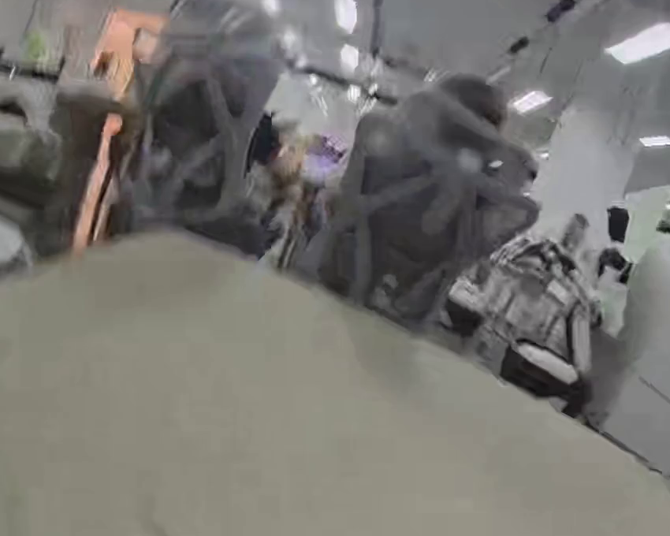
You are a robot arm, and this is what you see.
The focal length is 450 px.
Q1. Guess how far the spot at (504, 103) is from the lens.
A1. 104.6 centimetres

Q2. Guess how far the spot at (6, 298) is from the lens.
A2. 48.4 centimetres

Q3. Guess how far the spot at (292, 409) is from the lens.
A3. 53.0 centimetres

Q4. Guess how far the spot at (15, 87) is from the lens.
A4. 186.2 centimetres

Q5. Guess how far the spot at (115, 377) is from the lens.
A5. 42.9 centimetres

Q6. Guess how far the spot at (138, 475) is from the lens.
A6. 31.0 centimetres

